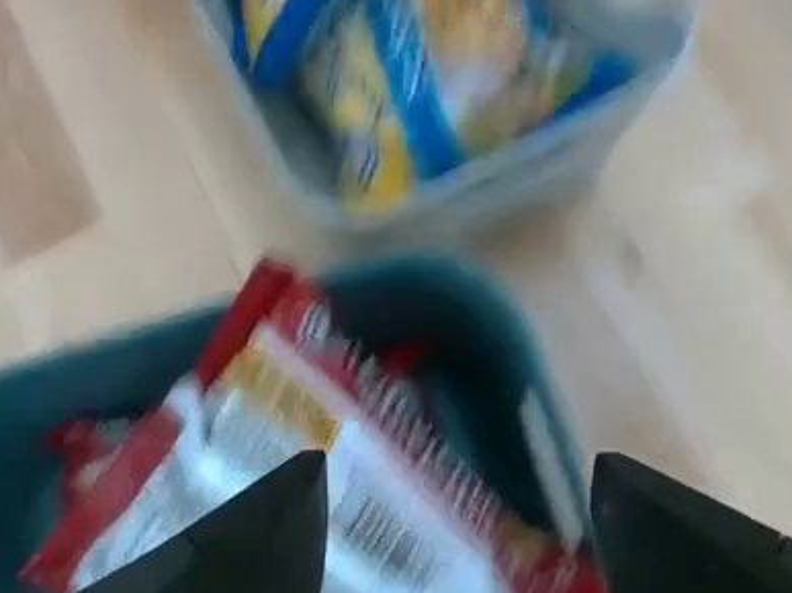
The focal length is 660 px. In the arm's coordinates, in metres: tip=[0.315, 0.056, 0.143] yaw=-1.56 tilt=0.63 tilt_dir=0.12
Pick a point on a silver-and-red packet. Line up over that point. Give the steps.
Silver-and-red packet: at (353, 536)
Spot straight below the gripper: (455, 506)
Offset right in the picture ≈ -0.027 m
Offset up in the picture ≈ -0.008 m
Picture right, in the arm's axes = (cos(yaw), sin(yaw)) = (cos(-1.56), sin(-1.56)) = (0.011, -1.000)
Picture up, in the arm's axes = (-sin(yaw), cos(yaw)) = (1.000, 0.011)
Move = offset right · picture right + offset up · picture up = -0.027 · (0.011, -1.000) + (-0.008) · (1.000, 0.011) = (-0.008, 0.027) m
New position = tip + move = (0.315, 0.056) + (-0.008, 0.027) = (0.307, 0.083) m
Distance to move = √((-0.008)² + 0.027²) = 0.028 m
Lined up before the move (within 0.02 m)? 0.028 ≥ 0.02, so no
